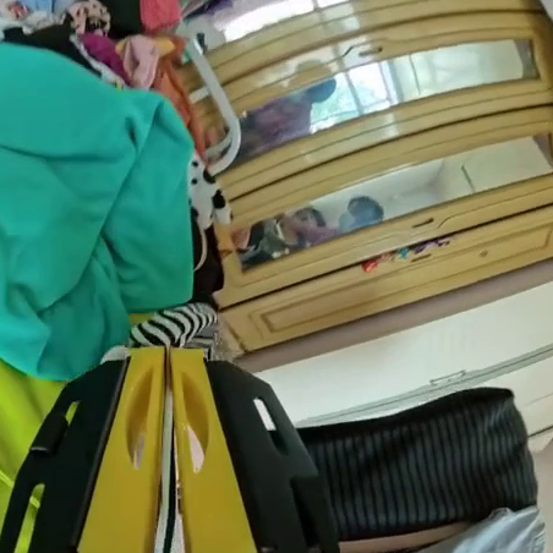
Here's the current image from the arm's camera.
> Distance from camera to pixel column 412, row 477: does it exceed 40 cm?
Yes
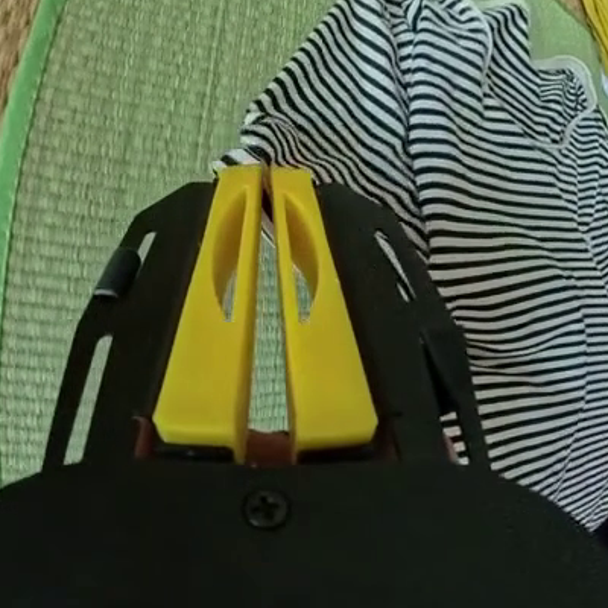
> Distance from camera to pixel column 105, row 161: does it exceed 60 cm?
No
